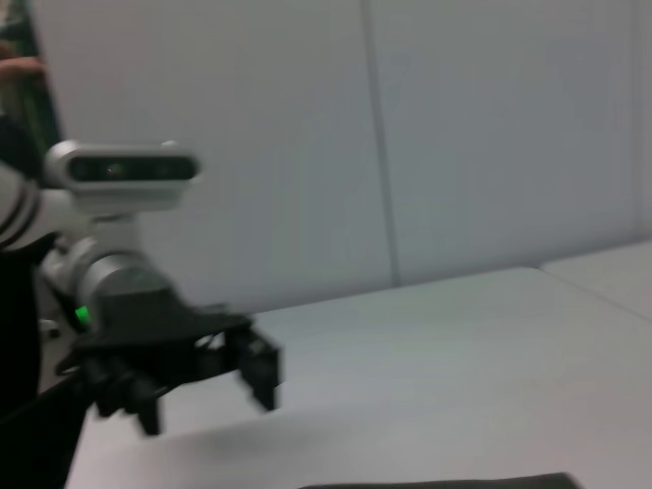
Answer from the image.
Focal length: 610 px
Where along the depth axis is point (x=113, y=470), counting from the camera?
Close to 502 mm.

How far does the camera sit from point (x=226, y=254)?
About 827 mm.

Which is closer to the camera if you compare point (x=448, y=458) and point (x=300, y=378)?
Point (x=448, y=458) is closer.

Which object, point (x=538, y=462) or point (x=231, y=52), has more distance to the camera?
Point (x=231, y=52), I'd say.

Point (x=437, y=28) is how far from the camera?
Looks like 808 mm.

